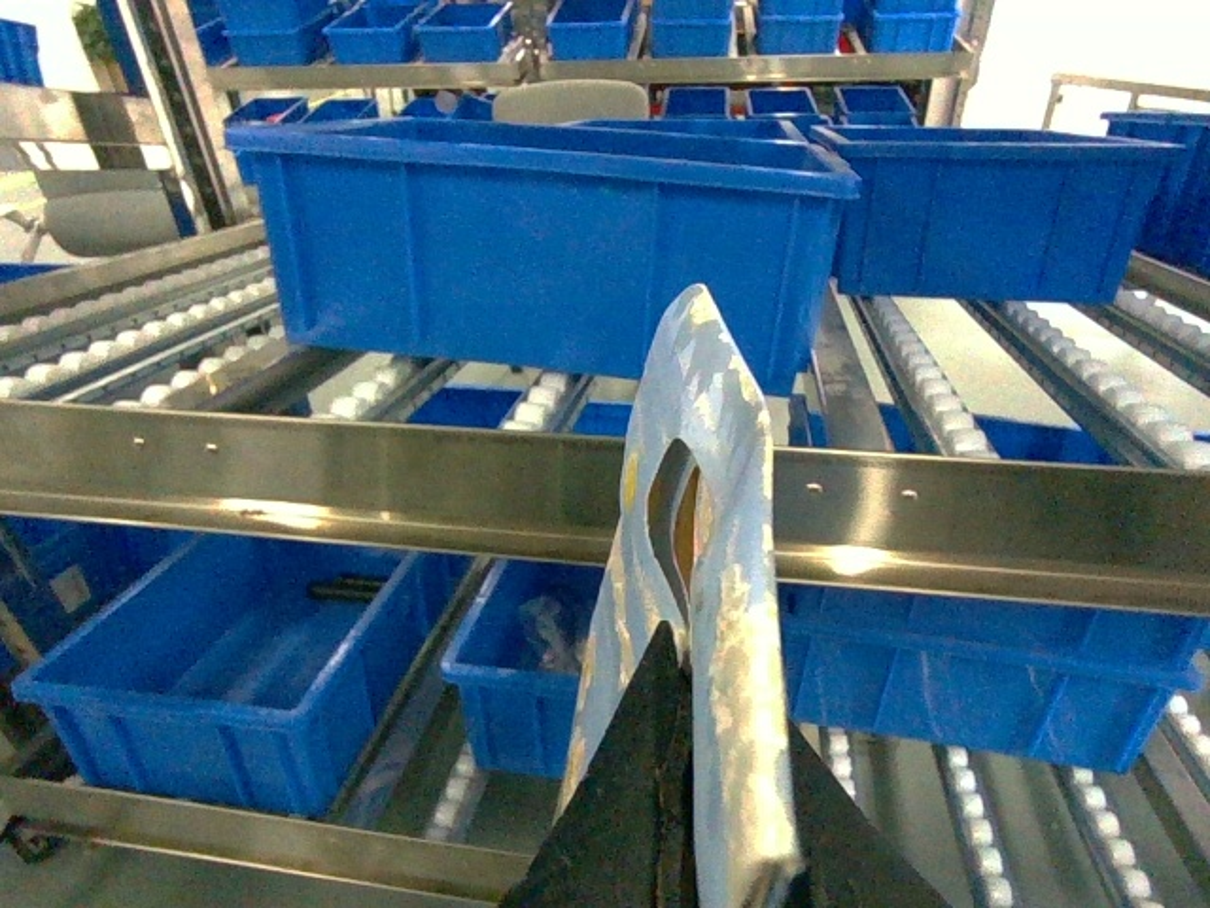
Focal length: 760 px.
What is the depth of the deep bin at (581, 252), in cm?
59.8
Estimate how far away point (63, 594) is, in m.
1.07
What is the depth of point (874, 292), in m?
0.88
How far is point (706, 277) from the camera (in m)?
0.57
